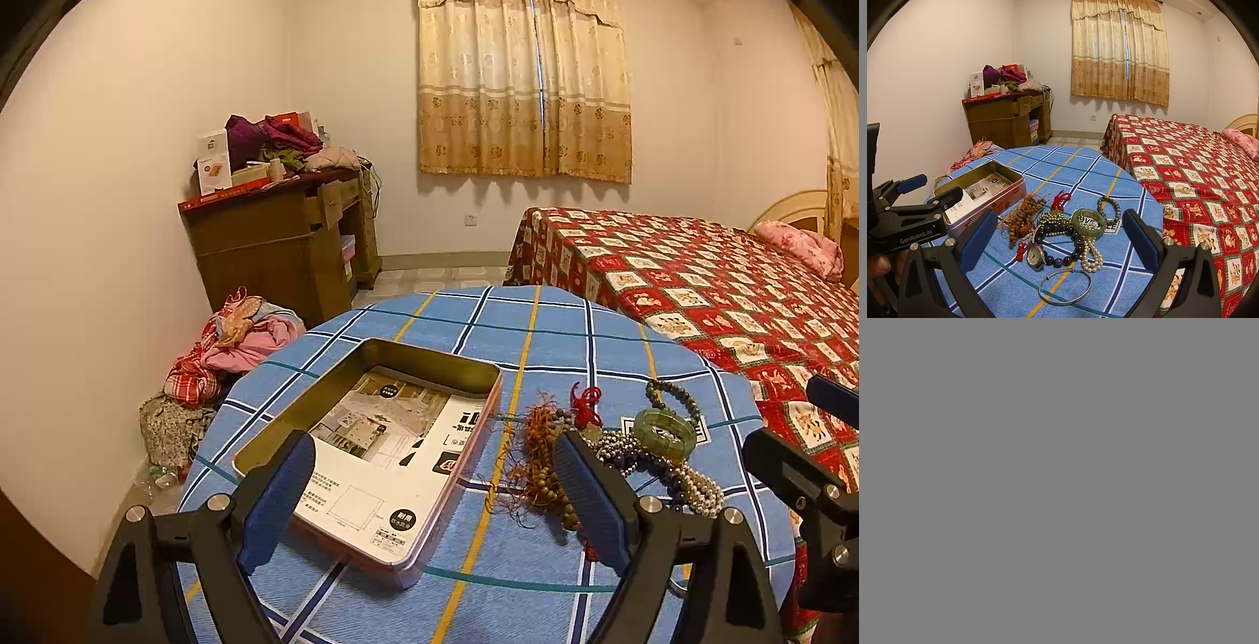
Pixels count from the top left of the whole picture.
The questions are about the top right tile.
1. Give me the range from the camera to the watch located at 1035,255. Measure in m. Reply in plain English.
Relative to the camera, the watch located at 1035,255 sits at a depth of 0.192 m.
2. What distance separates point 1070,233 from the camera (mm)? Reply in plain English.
Measured from the camera, point 1070,233 is 241 mm away.
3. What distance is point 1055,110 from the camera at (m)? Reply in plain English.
The camera is separated from point 1055,110 by 2.244 m.
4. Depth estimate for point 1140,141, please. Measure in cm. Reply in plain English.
The camera sees point 1140,141 at a depth of 63.5 cm.
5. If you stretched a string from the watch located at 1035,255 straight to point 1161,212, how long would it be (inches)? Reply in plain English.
Measured point to point, the watch located at 1035,255 and point 1161,212 are 9.2 in apart.
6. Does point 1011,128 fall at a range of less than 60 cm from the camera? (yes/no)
no
